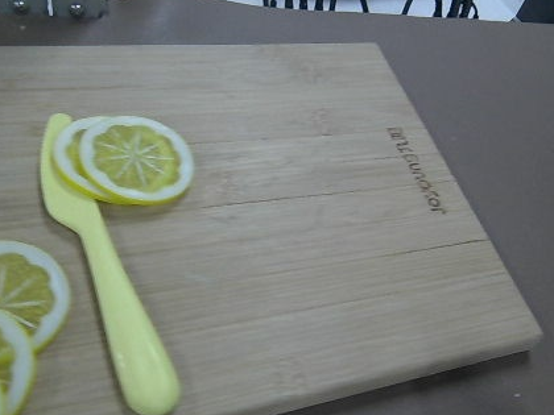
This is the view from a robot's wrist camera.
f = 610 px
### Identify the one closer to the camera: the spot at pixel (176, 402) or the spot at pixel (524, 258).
the spot at pixel (176, 402)

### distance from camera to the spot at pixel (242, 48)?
16.3 inches

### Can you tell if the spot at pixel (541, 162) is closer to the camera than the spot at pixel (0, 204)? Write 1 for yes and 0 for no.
0

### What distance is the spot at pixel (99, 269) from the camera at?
11.1 inches

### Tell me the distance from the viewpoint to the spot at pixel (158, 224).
12.2 inches

